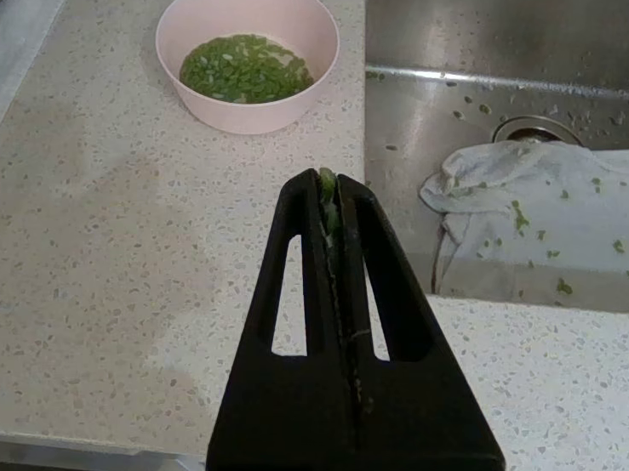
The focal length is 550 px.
**Question:** Say the depth of point (524, 5). (Unit: meters) Digits only.
**Answer:** 0.576

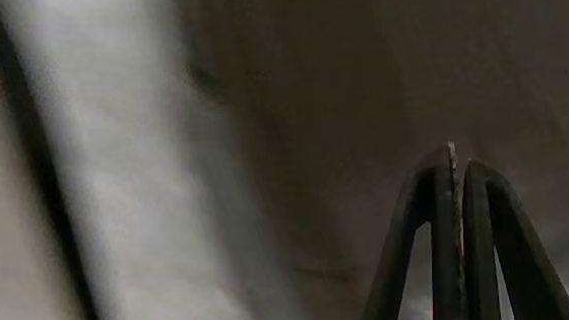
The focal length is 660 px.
**Question:** Say the depth of the blurred cooker at (427, 60). (Unit: meters) Digits only.
**Answer:** 0.352

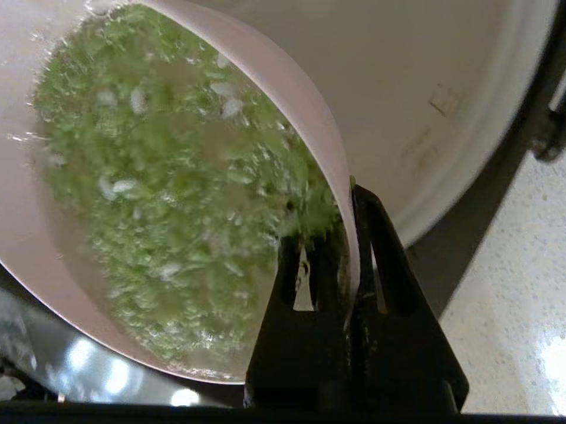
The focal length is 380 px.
**Question:** Say the depth of point (553, 254). (Unit: meters) Digits only.
**Answer:** 0.268

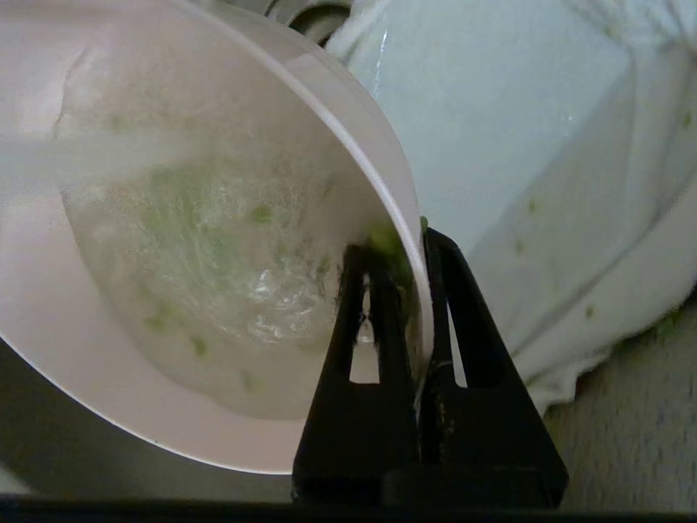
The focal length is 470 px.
**Question:** Say the depth of point (635, 181). (Unit: meters) Digits only.
**Answer:** 0.249

